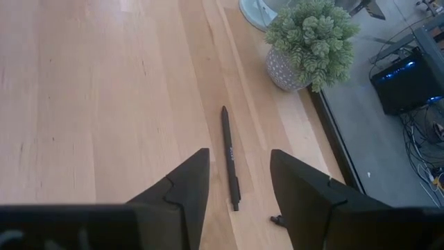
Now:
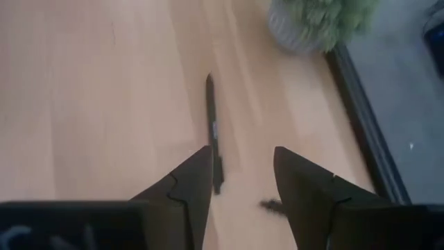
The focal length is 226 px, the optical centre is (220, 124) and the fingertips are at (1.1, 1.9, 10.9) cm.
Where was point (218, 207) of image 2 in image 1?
[237, 223]
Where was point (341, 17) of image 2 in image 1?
[329, 68]
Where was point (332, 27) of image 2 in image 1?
[322, 74]
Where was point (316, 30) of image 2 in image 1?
[310, 75]
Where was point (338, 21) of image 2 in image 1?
[327, 70]
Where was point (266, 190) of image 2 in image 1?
[274, 208]
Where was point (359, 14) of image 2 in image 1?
[341, 67]
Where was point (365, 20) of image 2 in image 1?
[344, 71]
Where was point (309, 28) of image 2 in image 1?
[305, 74]
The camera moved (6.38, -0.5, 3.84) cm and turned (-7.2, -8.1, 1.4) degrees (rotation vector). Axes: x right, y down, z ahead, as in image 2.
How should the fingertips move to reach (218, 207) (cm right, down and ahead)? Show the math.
In image 1: (237, 223)
Lens distortion: small
Corrected for the turn = (237, 223) rotated by (7.2, 8.1, -1.4) degrees = (270, 192)
Parallax in x = 270 − 218 = 52 px
Pixels from centre = 270 − 220 = 50 px
Depth = (focal length × move right − pixels from centre × move ahead) ÷ parallax = (226 × 6.38 − 50 × 3.84) ÷ 52 = (1441.88 − 192) ÷ 52 = 1249.88 ÷ 52 = 24.0 cm
Right of the camera = (x − centre x) × depth ÷ focal length = (218 − 220) × 24.0 ÷ 226 = -0.2 cm
Down from the camera = (y − centre y) × depth ÷ focal length = (207 − 124) × 24.0 ÷ 226 = 8.8 cm
Offset = (right, down, depth) − fingertips = (-0.2, 8.8, 24.0) − (1.1, 1.9, 10.9) = (-1.3, 6.9, 13.1) cm
Between the fingers? no
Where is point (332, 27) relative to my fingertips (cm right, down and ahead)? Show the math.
In image 1: (322, 74)
Lens distortion: small
Corrected for the turn = (322, 74) rotated by (7.2, 8.1, -1.4) degrees = (367, 34)
Parallax in x = 367 − 332 = 35 px
Pixels from centre = 367 − 220 = 147 px
Depth = (focal length × move right − pixels from centre × move ahead) ÷ parallax = (226 × 6.38 − 147 × 3.84) ÷ 35 = (1441.88 − 564.48) ÷ 35 = 877.4 ÷ 35 = 25.1 cm
Right of the camera ≈ 12.6 cm
Down from the camera ≈ -10.9 cm
Offset = (right, down, depth) − fingertips = (12.6, -10.9, 25.1) − (1.1, 1.9, 10.9) = (11.5, -12.8, 14.2) cm
Between the fingers? no
